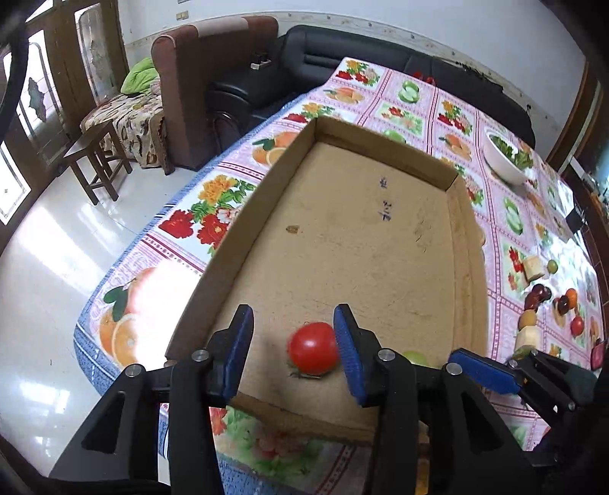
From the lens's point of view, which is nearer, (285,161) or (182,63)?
(285,161)

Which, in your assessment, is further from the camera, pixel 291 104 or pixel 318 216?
pixel 291 104

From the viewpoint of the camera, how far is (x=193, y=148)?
122.7 centimetres

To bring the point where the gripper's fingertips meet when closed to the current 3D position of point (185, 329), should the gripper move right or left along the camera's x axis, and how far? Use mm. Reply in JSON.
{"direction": "left", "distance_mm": 64}

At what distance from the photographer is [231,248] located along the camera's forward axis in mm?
162

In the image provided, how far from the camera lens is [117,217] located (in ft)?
3.892

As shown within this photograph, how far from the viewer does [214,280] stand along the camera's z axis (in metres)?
0.149

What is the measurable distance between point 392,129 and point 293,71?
125.7 cm

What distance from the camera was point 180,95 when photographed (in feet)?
2.979

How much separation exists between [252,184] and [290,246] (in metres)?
0.085

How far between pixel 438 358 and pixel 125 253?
0.293 m

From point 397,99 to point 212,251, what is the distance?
48.5 centimetres

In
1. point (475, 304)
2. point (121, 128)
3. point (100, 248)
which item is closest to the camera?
point (475, 304)

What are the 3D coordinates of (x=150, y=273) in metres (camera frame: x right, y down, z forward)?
(-0.120, 0.020, 0.171)

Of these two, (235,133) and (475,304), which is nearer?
(475,304)

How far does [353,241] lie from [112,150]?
2.004 meters

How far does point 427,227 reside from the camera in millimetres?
222

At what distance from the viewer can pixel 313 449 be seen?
0.367 feet

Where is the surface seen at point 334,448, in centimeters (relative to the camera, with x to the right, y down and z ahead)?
(2.8, 13.2, 11.3)

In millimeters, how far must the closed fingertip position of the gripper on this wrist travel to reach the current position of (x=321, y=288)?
51

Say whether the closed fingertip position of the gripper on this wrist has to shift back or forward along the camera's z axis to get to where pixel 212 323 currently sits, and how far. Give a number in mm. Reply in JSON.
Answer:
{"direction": "forward", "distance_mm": 23}

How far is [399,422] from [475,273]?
185 millimetres

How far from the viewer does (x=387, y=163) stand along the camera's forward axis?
0.272 metres

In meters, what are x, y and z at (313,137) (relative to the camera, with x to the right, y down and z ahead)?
(0.025, -0.141, 0.272)

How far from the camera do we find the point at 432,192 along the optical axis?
0.844 ft

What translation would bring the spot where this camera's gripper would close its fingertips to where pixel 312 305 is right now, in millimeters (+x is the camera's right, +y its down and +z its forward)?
(15, 6, 38)

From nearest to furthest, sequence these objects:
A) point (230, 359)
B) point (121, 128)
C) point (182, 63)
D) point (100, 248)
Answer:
point (230, 359), point (182, 63), point (100, 248), point (121, 128)
